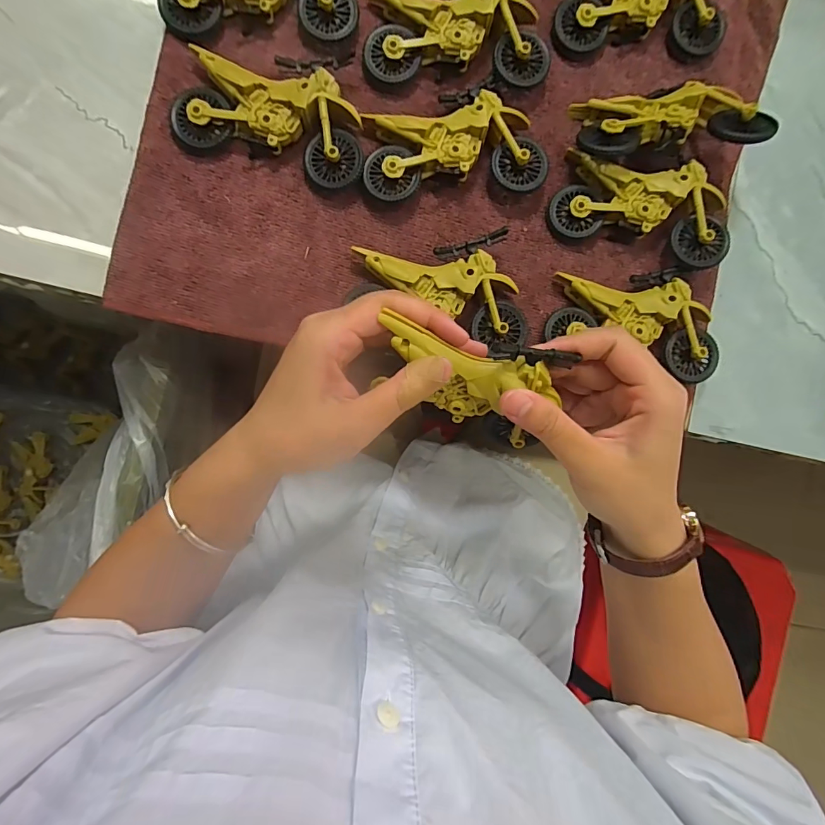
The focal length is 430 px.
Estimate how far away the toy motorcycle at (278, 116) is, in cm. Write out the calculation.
Edges: (172, 108), (363, 160)
Actual span ≈ 12.2 cm
Span in the image = √((363 - 172)² + (160 - 108)²) = 198 px
Distance = focal length × actual span / span in the image = 430 × 12.2 / 198 = 26.5 cm
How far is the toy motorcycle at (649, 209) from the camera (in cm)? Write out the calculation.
Edges: (551, 201), (730, 242)
Actual span ≈ 12.2 cm
Span in the image = √((730 - 551)² + (242 - 201)²) = 184 px
Distance = focal length × actual span / span in the image = 430 × 12.2 / 184 = 28.5 cm
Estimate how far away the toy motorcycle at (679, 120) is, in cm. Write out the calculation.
Edges: (577, 140), (777, 120)
Actual span ≈ 13.0 cm
Span in the image = √((777 - 577)² + (140 - 120)²) = 201 px
Distance = focal length × actual span / span in the image = 430 × 13.0 / 201 = 27.8 cm
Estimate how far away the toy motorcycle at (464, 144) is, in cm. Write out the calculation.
Edges: (364, 167), (546, 155)
Actual span ≈ 11.7 cm
Span in the image = √((546 - 364)² + (167 - 155)²) = 182 px
Distance = focal length × actual span / span in the image = 430 × 11.7 / 182 = 27.6 cm
